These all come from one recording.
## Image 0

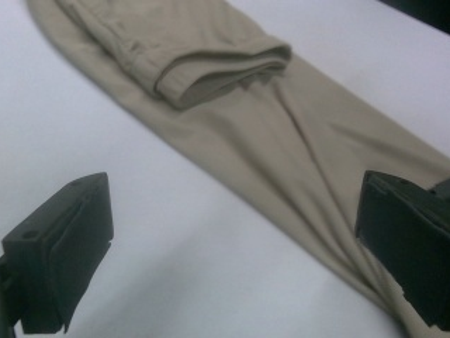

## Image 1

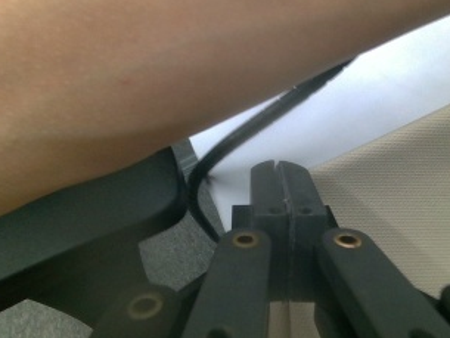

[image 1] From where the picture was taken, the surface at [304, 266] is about 7.9cm away.
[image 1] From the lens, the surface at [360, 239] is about 6.7cm away.
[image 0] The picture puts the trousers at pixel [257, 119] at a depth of 23.4cm.
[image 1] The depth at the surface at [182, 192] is 21.4cm.
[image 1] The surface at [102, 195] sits 21.6cm from the camera.
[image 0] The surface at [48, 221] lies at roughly 6.5cm from the camera.
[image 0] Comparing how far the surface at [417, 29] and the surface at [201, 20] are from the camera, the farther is the surface at [417, 29].
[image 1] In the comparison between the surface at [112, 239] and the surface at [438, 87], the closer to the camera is the surface at [112, 239].
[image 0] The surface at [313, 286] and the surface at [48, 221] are 13.7cm apart.
